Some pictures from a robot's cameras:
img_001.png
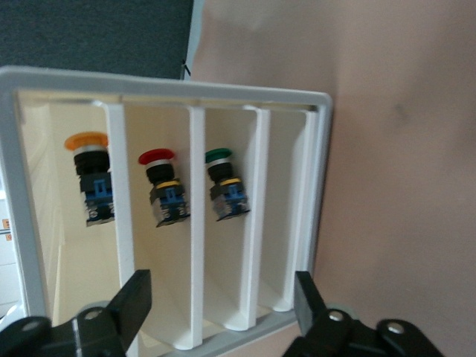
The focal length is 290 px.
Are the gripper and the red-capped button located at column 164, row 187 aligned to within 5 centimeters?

no

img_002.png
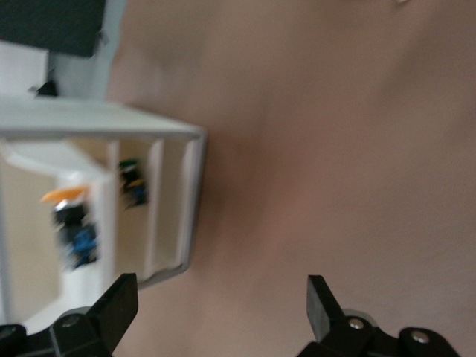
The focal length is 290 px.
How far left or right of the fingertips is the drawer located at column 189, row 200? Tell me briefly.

Best guess: 8.1 centimeters to the left.

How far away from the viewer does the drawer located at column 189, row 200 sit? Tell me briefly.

Estimated at 51.3 centimeters.

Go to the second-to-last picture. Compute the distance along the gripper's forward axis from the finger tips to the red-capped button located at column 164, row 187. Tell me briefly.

Around 12.9 centimeters to go.

